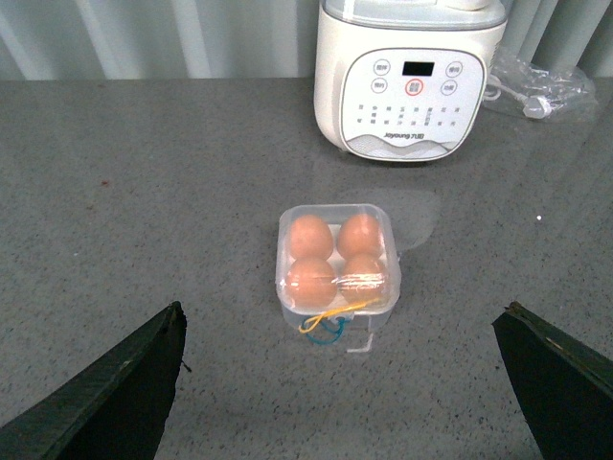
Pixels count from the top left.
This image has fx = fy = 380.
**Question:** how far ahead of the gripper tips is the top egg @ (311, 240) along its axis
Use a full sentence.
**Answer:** To be level with the top egg @ (311, 240), the gripper must still advance 20.0 cm.

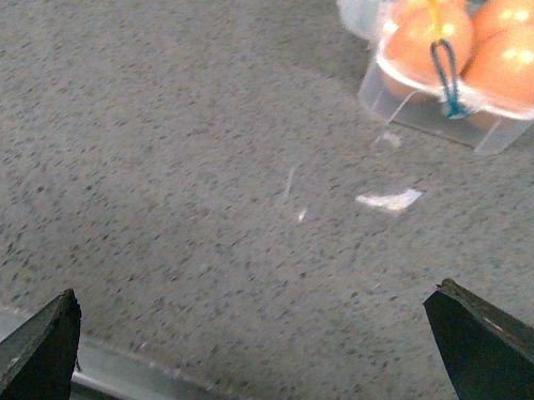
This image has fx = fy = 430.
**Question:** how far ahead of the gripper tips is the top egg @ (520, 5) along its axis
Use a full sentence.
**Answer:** To be level with the top egg @ (520, 5), the gripper must still advance 19.1 cm.

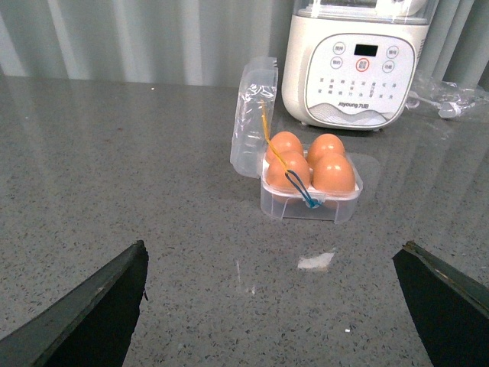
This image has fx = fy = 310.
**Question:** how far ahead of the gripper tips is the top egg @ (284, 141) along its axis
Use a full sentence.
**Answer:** To be level with the top egg @ (284, 141), the gripper must still advance 22.6 cm.

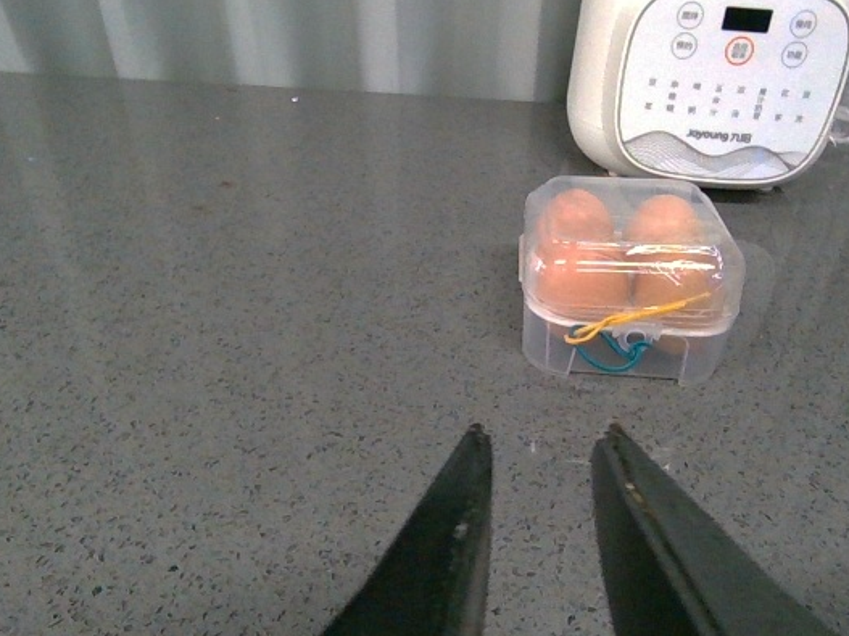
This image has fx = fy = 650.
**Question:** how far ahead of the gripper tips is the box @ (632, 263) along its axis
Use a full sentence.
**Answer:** To be level with the box @ (632, 263), the gripper must still advance 18.1 cm.

